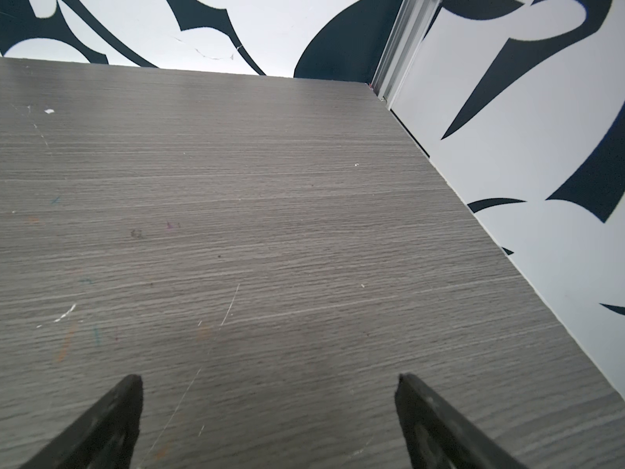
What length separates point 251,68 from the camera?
1.290 ft

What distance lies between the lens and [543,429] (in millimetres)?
172

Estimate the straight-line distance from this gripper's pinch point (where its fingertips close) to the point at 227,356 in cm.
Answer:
6.0

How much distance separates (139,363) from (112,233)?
0.298 feet

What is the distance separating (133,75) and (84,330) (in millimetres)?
308

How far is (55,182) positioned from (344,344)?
24.3 centimetres

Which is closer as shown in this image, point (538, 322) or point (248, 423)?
point (248, 423)

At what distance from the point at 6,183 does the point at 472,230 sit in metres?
0.393

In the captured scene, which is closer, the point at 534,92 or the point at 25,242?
the point at 25,242

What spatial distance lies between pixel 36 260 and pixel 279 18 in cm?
39.1

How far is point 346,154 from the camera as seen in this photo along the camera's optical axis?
30.4 cm

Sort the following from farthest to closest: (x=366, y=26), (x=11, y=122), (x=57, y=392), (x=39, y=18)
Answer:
(x=366, y=26)
(x=39, y=18)
(x=11, y=122)
(x=57, y=392)

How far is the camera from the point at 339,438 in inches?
5.33

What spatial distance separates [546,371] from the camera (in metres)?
0.198

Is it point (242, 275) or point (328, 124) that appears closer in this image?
point (242, 275)

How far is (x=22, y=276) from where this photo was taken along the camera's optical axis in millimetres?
132

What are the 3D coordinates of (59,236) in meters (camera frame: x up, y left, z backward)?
(-0.001, 0.172, -0.153)

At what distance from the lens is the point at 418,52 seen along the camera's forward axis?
428 millimetres

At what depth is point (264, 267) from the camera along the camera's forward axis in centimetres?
18.4

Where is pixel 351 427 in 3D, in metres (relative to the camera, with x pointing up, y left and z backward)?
(-0.094, -0.019, -0.140)

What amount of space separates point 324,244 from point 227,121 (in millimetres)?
180

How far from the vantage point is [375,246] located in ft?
0.747

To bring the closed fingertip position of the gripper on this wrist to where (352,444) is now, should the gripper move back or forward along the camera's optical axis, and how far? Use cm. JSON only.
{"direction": "forward", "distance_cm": 4.3}

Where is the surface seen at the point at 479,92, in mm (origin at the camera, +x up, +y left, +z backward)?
(157, -192, -348)

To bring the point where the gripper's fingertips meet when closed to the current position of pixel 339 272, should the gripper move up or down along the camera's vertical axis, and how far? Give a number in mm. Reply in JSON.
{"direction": "up", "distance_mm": 25}

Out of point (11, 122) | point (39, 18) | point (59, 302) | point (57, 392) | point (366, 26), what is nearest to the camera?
point (57, 392)

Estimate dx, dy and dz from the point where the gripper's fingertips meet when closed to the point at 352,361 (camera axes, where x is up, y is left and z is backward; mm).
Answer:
(-20, -39, -69)
